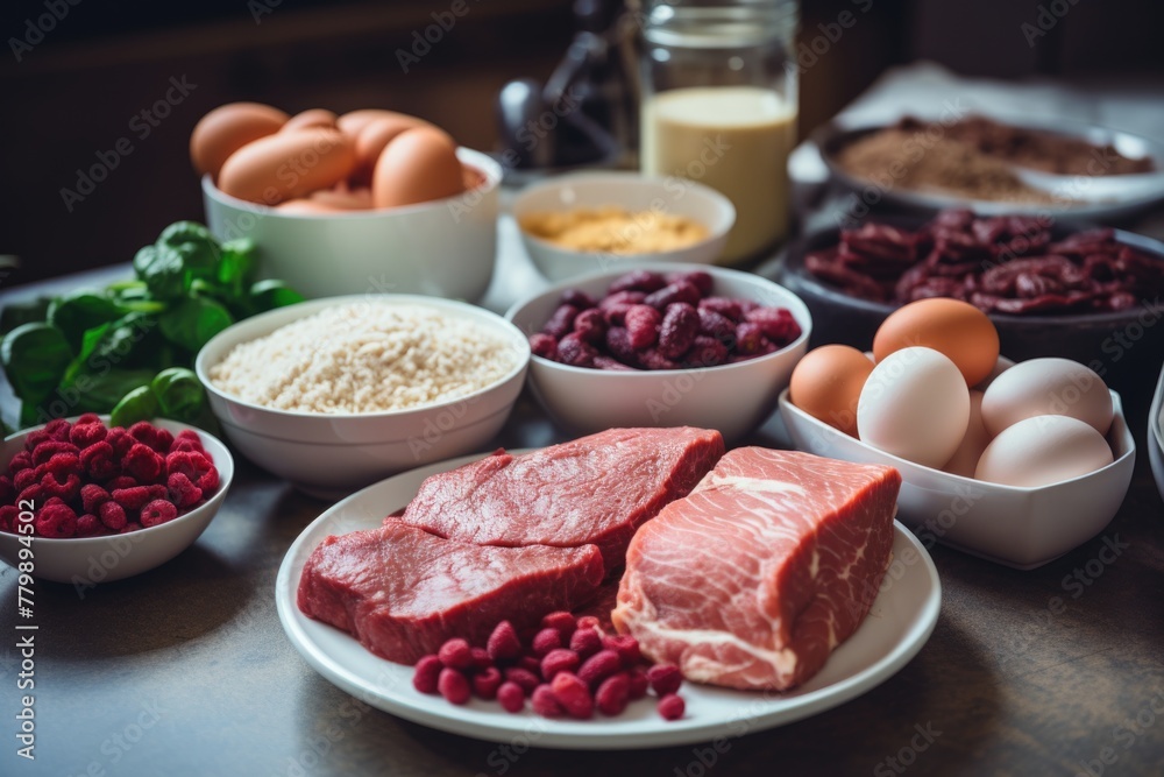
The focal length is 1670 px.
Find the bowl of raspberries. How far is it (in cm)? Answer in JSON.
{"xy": [662, 348], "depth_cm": 84.8}
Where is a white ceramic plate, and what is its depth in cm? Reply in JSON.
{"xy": [643, 721], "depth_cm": 65.7}
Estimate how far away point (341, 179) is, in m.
1.000
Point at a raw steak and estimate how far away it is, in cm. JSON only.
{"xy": [567, 489], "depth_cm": 76.7}
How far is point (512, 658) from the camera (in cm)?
68.8
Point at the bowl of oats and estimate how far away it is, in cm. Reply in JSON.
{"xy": [362, 387], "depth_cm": 81.8}
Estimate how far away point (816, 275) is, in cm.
94.3
